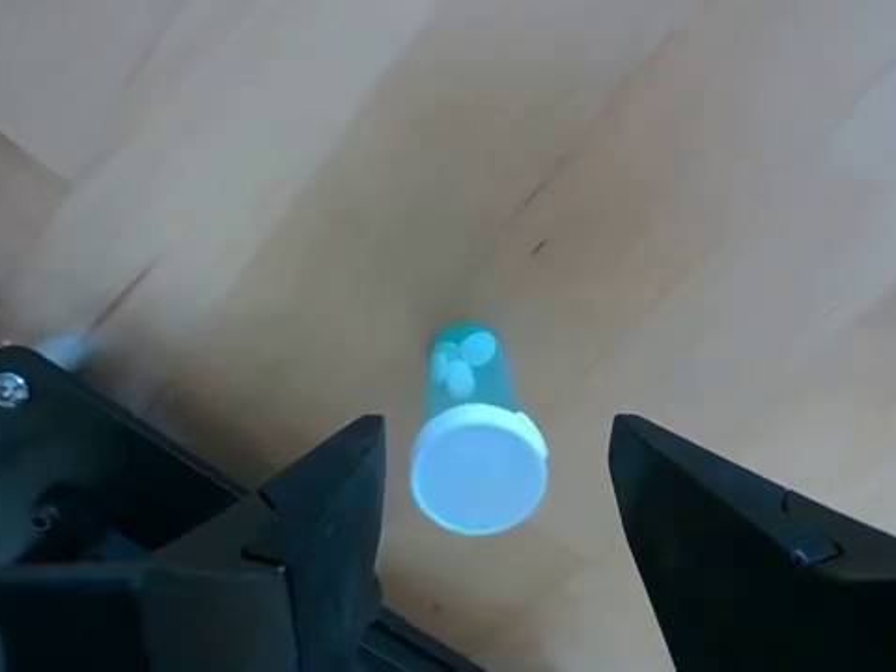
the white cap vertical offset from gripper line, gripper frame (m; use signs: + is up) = -0.009
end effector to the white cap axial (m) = 0.006
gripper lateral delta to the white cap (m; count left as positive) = +0.003
